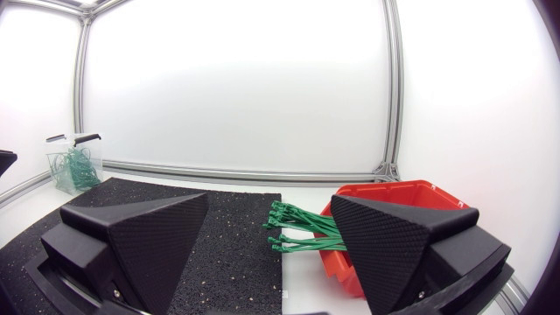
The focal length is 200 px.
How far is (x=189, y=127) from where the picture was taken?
0.629 meters

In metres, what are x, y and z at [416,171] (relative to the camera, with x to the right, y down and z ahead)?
(0.419, 0.071, 0.465)

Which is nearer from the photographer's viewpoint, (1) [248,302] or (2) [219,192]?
(1) [248,302]

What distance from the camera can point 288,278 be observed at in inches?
9.89

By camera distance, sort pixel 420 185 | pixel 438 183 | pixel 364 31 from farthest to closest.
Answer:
pixel 364 31 → pixel 438 183 → pixel 420 185

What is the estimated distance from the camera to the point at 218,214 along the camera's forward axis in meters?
0.409

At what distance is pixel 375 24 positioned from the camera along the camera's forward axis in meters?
0.523

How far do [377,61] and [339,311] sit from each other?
0.677 m

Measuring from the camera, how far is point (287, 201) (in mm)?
511

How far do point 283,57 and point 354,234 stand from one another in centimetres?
58.7

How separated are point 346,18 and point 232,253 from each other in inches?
28.30

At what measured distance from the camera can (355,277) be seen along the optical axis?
0.180 meters

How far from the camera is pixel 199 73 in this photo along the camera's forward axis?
588 millimetres

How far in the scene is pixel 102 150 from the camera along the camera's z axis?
66.5 centimetres

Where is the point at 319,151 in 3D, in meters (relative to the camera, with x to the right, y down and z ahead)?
(0.155, 0.014, 0.630)

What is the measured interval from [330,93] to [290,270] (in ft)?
1.666

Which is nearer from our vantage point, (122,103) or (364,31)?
(364,31)
